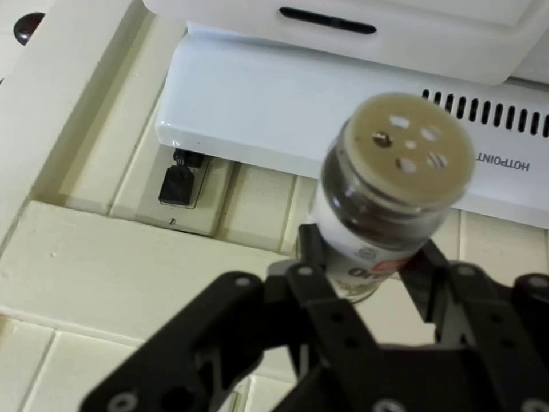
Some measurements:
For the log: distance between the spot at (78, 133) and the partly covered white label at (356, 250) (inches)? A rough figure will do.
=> 14 inches.
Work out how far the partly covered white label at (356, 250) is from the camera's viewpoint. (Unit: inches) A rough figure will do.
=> 6 inches.
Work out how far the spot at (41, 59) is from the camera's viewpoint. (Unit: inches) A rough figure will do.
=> 18 inches.
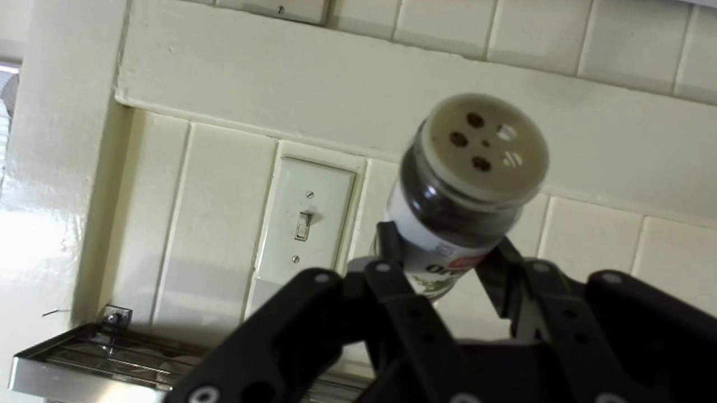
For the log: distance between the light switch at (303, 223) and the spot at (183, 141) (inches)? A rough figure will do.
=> 5 inches.
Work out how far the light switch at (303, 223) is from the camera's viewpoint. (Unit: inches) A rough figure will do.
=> 14 inches.
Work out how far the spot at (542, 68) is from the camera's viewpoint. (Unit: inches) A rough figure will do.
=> 14 inches.
